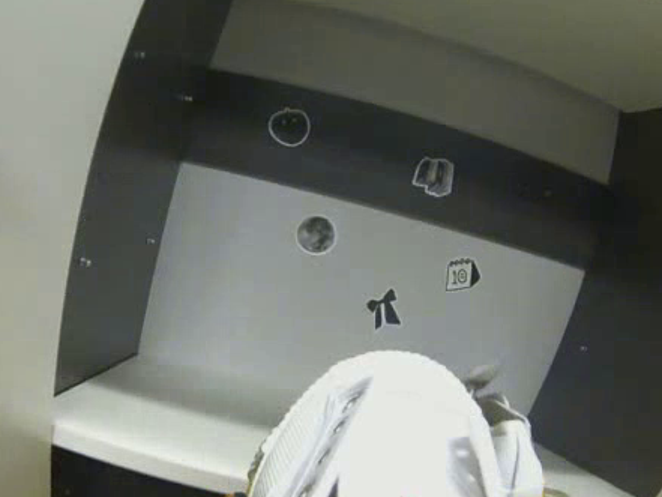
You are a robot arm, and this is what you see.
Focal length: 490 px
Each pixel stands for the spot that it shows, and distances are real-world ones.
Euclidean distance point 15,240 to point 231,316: 36.6 centimetres
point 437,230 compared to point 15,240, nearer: point 15,240
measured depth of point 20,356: 18.8 centimetres
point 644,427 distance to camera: 32.4 centimetres
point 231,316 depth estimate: 52.0 centimetres
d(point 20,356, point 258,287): 33.7 centimetres
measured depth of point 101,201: 28.5 centimetres
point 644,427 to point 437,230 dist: 31.8 centimetres
